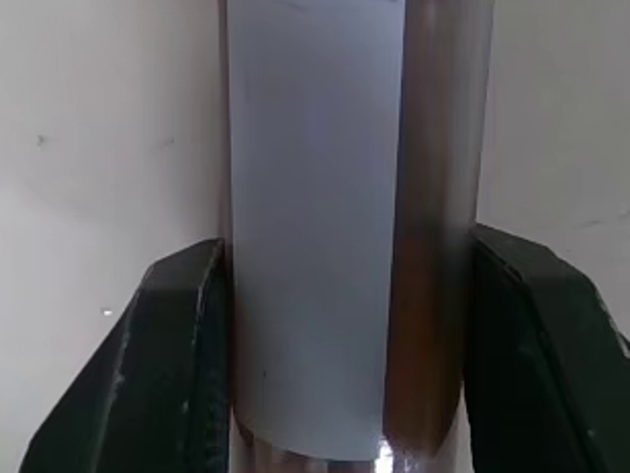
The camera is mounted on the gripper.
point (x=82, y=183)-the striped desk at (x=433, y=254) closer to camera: can't see any striped desk
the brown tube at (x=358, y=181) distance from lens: 75 millimeters
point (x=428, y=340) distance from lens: 84 millimeters
